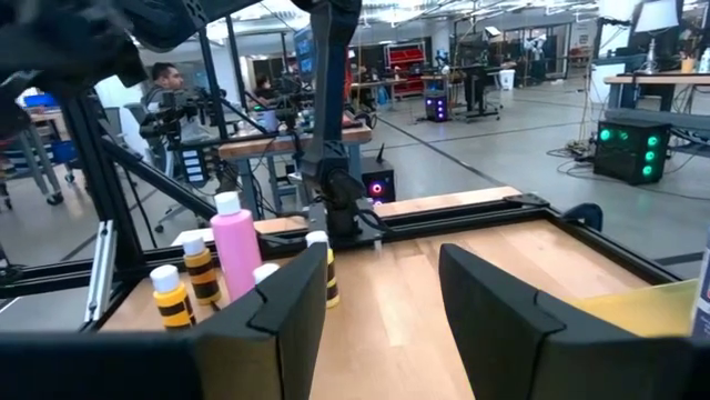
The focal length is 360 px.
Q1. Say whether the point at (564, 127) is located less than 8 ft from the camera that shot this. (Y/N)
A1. N

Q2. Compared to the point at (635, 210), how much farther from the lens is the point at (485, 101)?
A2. 11.2 ft

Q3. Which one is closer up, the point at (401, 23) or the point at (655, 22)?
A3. the point at (655, 22)

